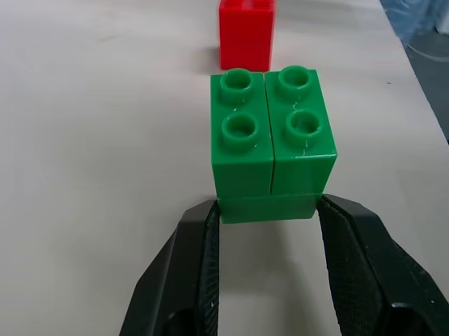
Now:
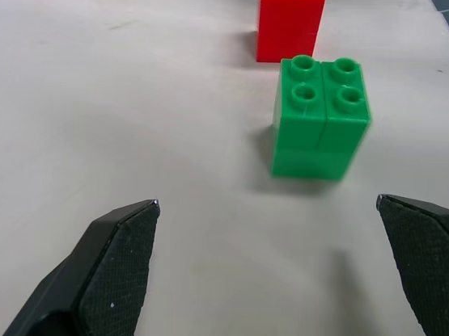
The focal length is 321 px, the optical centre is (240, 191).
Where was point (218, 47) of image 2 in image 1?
[189, 58]
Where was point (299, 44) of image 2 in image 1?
[257, 54]
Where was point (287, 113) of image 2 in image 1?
moved
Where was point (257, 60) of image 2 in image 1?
[222, 68]
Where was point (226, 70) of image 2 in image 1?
[194, 77]
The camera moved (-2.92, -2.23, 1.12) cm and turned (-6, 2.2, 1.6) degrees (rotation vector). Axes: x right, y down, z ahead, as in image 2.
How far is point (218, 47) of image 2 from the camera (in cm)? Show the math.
Same point in image 1: (189, 58)
Lens distortion: small
With the camera's turn undone = (189, 58) rotated by (6, -2.2, -1.6) degrees = (169, 17)
Disparity in x = 169 - 218 = -49 px
Pixels from centre = 169 - 240 = -71 px
Depth = (focal length · move right - pixels from centre · move ahead) / disparity = (321 · (-2.92) - (-71) · 1.12) / (-49) = (-937.32 - (-79.52)) / (-49) = -857.8 / (-49) = 17.5 cm
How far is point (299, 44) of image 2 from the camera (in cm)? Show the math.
Same point in image 1: (257, 54)
Lens distortion: small
With the camera's turn undone = (257, 54) rotated by (6, -2.2, -1.6) degrees = (241, 12)
Disparity in x = 241 - 299 = -58 px
Pixels from centre = 241 - 240 = 1 px
Depth = (focal length · move right - pixels from centre · move ahead) / disparity = (321 · (-2.92) - 1 · 1.12) / (-58) = (-937.32 - 1.12) / (-58) = -938.44 / (-58) = 16.2 cm
